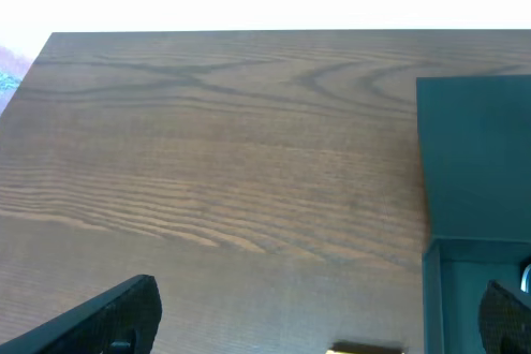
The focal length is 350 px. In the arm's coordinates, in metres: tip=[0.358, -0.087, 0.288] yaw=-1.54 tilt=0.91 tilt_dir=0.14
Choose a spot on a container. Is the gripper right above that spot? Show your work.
Container: at (529, 161)
Where the gripper would land: (354, 327)
Error right in the picture ≈ 0.193 m
Error up in the picture ≈ 0.159 m
Picture right, in the arm's axes = (cos(yaw), sin(yaw)) = (cos(-1.54), sin(-1.54)) = (0.031, -1.000)
Picture up, in the arm's axes = (-sin(yaw), cos(yaw)) = (1.000, 0.031)
Move = error right × picture right + error up × picture up = 0.193 × (0.031, -1.000) + 0.159 × (1.000, 0.031) = (0.165, -0.188) m
New position = tip + move = (0.358, -0.087) + (0.165, -0.188) = (0.523, -0.275) m
Distance to move = √(0.165² + (-0.188)²) = 0.250 m
Lined up (within 0.02 m)? 0.250 ≥ 0.02, so no
